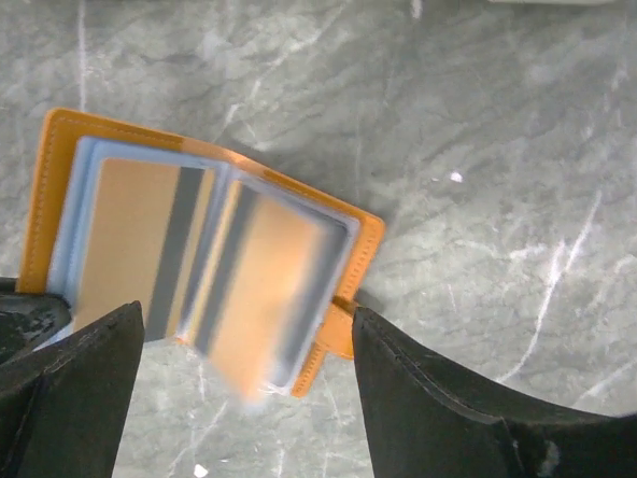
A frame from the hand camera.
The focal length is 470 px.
Input: Tell me the sideways offset of the card holder near (199, 221) relative to the end effector.
Output: left 2.3 cm
Input: How far ahead of the fingertips, along the approach axis, is the card holder near (199, 221)?
Output: around 6.6 cm
